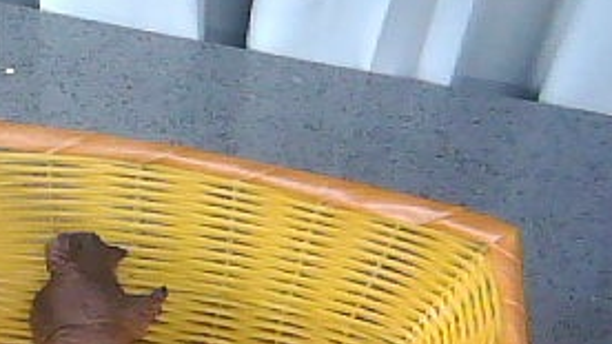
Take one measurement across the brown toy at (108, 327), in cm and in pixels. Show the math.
Actual size ≈ 5.4 cm
Edge pixels: (36, 341), (156, 318)
Size in the image = √((156 − 36)² + (341 − 318)²) = 122 px
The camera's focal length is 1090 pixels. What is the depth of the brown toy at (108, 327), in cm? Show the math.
Depth = focal length × actual size / size in the image = 1090 × 5.4 / 122 = 48.2 cm
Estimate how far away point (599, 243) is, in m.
0.601
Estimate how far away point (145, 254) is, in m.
0.520
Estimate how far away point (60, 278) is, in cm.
48.6
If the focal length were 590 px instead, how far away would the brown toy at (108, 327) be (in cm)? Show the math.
Depth = focal length × actual size / size in the image = 590 × 5.4 / 122 = 26.1 cm
